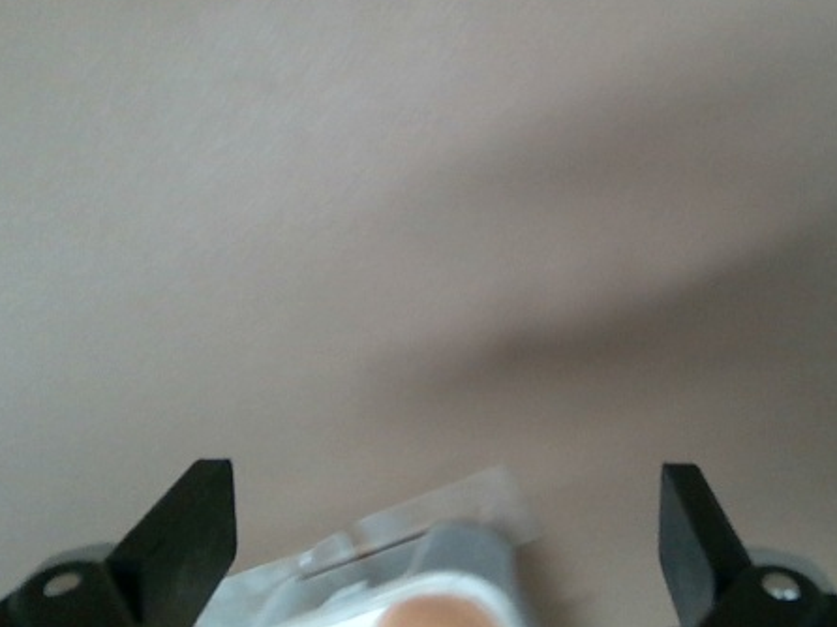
Determine the lateral and vertical displacement of the end effector required to align it with the brown egg seen at <436, 626> in the gripper's frame. Left by 0.3 inches, then down by 2.7 inches
How far is it, along the gripper's heading, from the fingertips to the brown egg seen at <436, 626>? 1.8 inches
